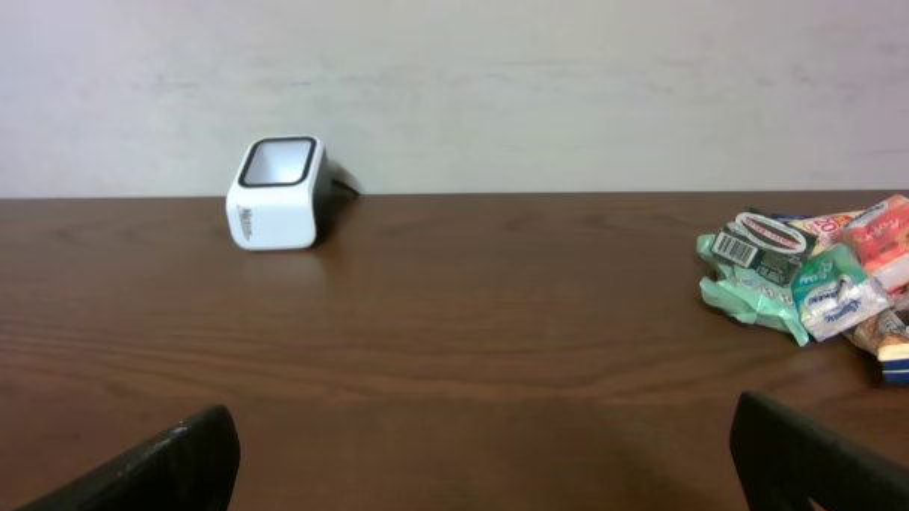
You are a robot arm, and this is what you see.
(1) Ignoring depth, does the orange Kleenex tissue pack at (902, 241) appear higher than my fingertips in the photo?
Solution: Yes
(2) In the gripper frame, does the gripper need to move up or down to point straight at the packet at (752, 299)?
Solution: Down
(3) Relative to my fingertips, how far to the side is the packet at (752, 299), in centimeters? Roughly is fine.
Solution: Right 21 cm
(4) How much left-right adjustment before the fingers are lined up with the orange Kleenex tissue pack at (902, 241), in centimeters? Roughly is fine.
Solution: Right 31 cm
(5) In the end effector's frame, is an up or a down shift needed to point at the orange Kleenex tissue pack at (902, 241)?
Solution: Down
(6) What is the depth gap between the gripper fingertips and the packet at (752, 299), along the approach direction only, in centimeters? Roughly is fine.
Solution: 25 cm
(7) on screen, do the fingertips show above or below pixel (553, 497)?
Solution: Above
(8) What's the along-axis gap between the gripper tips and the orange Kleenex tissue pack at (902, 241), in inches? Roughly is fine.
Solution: 10 in
